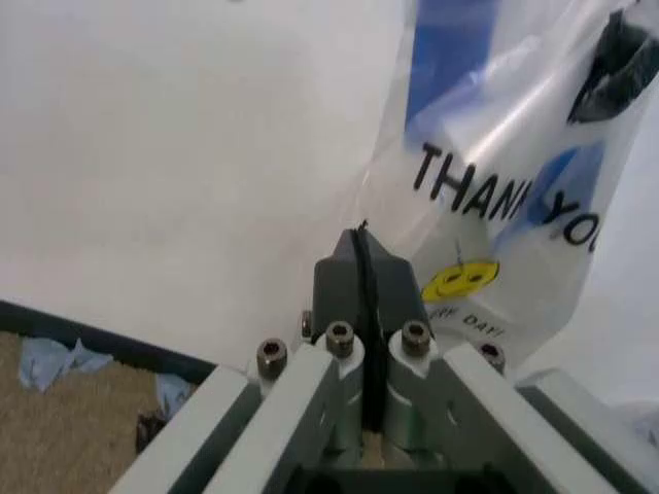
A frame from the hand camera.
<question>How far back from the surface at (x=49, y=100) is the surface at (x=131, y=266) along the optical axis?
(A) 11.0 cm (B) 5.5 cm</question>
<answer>(A)</answer>
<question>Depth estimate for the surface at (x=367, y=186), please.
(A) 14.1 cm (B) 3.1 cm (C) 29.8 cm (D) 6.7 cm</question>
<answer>(C)</answer>
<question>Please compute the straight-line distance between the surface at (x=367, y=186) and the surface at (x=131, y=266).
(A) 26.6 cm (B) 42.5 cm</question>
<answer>(A)</answer>
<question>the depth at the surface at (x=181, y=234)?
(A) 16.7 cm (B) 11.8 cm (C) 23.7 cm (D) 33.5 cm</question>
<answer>(D)</answer>
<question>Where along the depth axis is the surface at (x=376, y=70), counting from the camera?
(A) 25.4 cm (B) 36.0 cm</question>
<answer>(A)</answer>
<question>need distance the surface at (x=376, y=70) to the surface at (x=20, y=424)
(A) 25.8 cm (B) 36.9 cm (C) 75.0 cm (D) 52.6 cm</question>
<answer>(D)</answer>
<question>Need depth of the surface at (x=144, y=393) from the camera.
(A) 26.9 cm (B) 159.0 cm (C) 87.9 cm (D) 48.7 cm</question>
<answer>(D)</answer>
